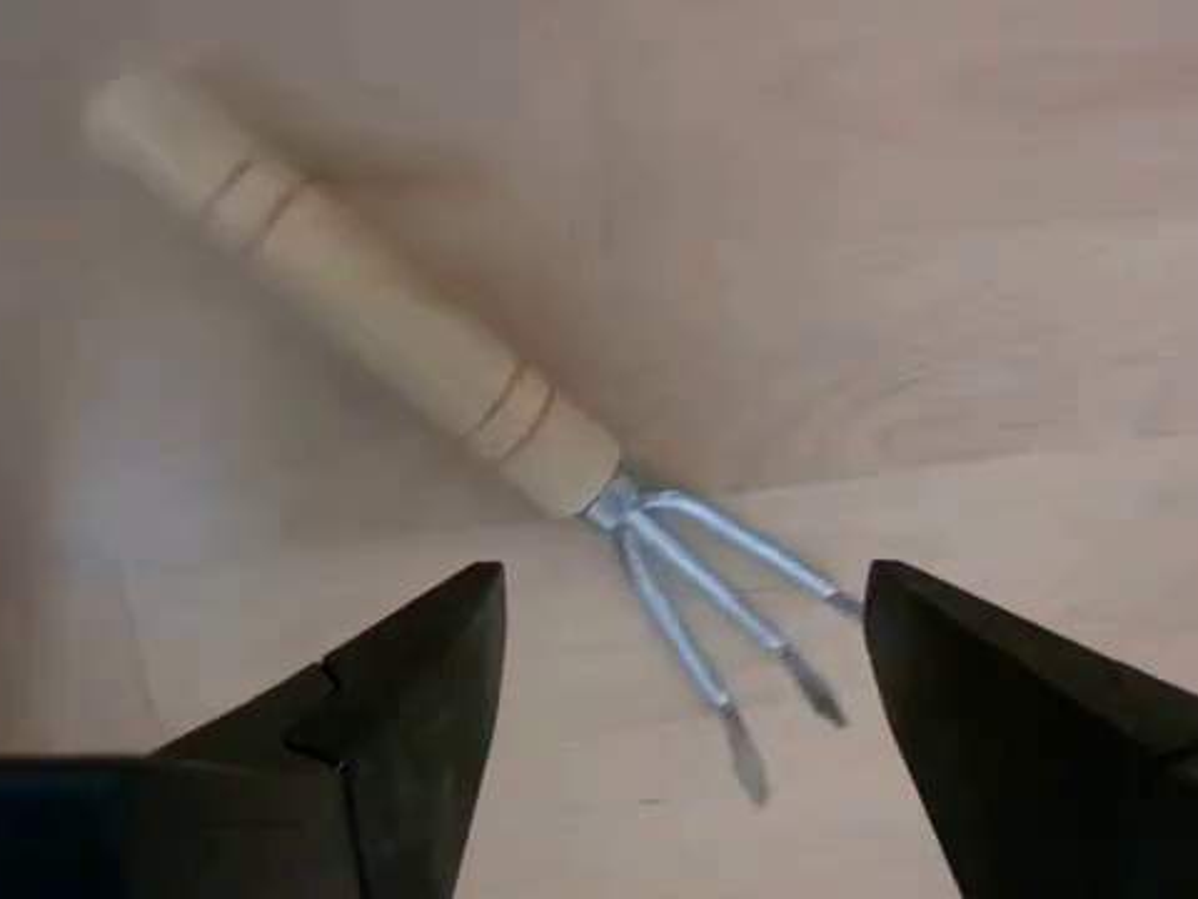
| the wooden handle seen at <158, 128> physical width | 1.6 centimeters. |
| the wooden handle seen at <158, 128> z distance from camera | 12.5 centimeters. |
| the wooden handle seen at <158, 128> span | 10.1 centimeters. |
